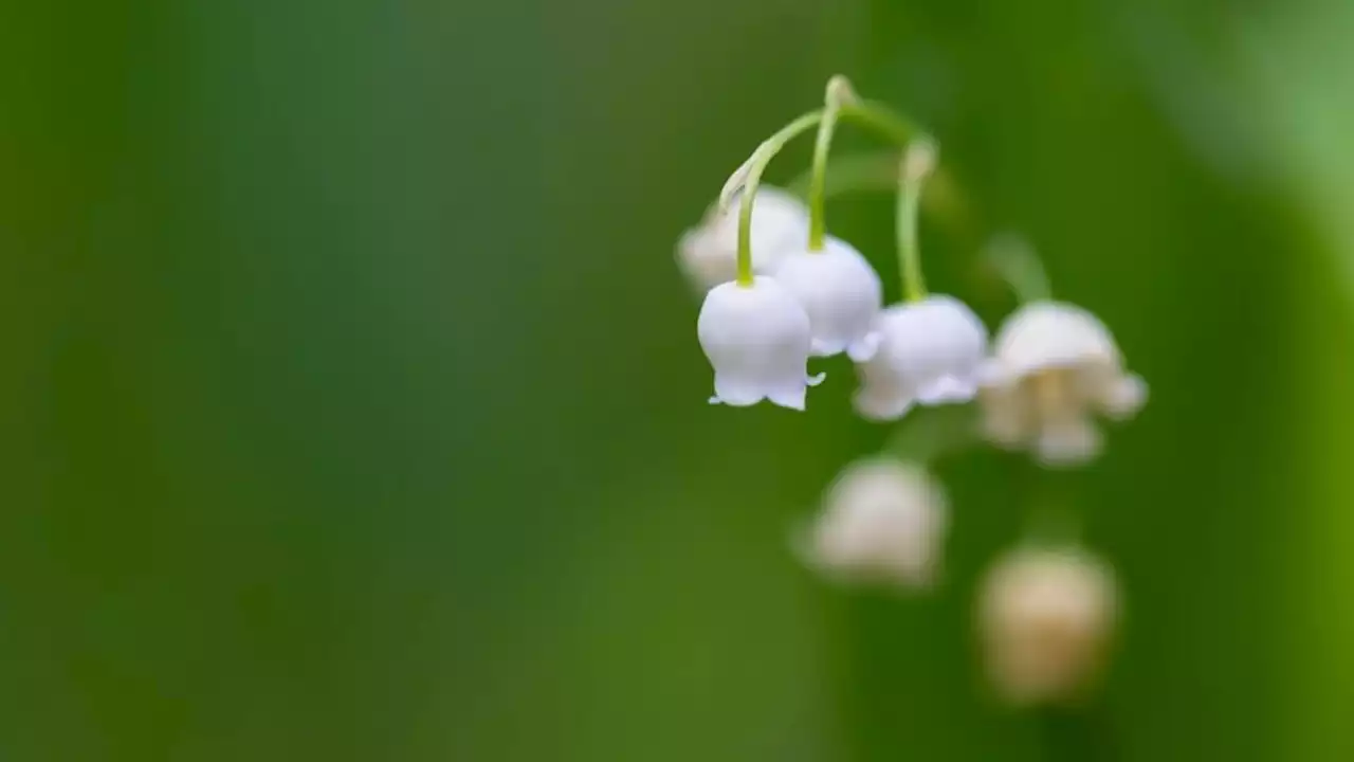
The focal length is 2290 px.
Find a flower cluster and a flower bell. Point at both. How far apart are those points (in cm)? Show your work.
Flower cluster: pixel (904, 376), depth ≈ 9.8 cm
Flower bell: pixel (1057, 382), depth ≈ 10.7 cm
Gap in the image plane ≈ 0.8 cm
Depth gap = 10.7 - 9.8 = 0.9 cm
Distance = √(gap in the image plane² + depth gap²) = √(0.8² + 0.9²) = 1.2 cm
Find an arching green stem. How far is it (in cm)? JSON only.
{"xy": [752, 184], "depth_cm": 9.0}
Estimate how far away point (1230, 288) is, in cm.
13.0
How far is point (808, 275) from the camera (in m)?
0.095
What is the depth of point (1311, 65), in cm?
12.4
